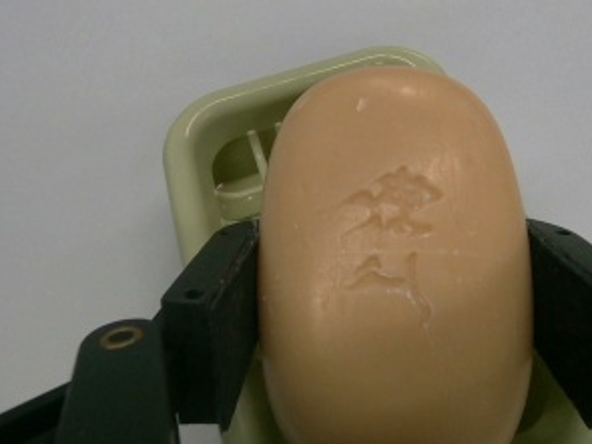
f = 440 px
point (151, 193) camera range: 15.6cm.
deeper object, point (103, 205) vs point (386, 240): Point (103, 205).
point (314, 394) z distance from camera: 7.5cm.
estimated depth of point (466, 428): 7.2cm.
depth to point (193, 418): 7.3cm.
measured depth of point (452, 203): 7.8cm.
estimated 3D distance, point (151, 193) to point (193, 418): 9.8cm.
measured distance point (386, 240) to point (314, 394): 3.0cm.
